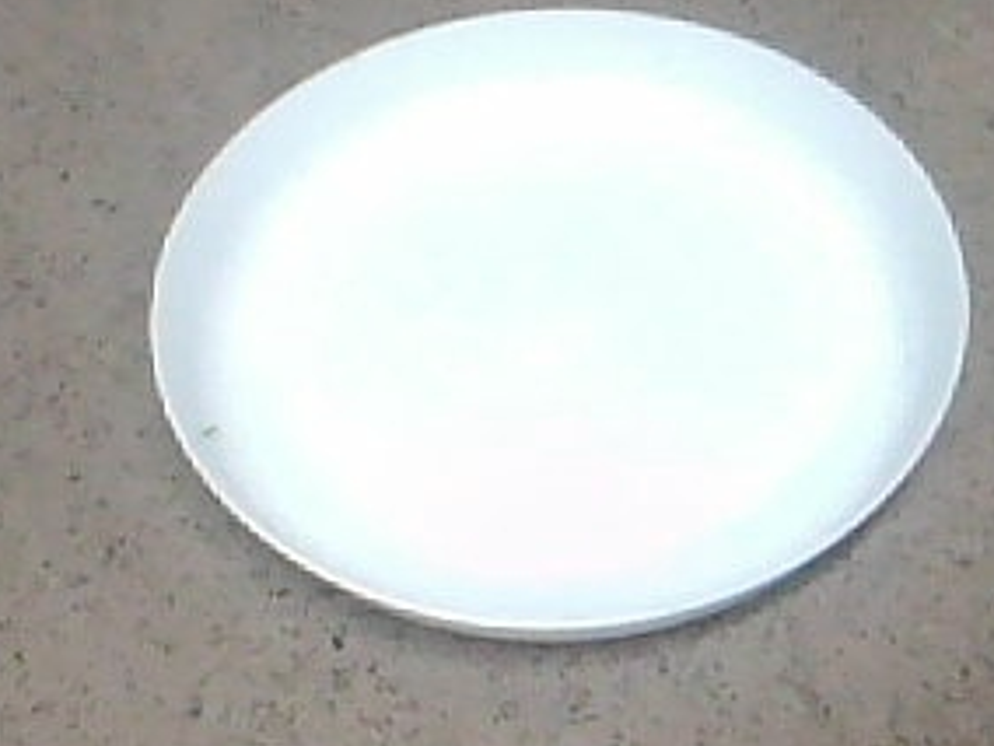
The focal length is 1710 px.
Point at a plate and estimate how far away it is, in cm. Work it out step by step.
Location: (561, 316)
Edge pixels: (152, 325), (967, 325)
Apparent size = 967 − 152 = 815 px
True size ≈ 18.3 cm
Distance = focal length × true size / apparent size = 1710 × 18.3 / 815 = 38.4 cm
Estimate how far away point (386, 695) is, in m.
0.357
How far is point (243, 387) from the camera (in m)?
0.394
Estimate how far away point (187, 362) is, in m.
0.390
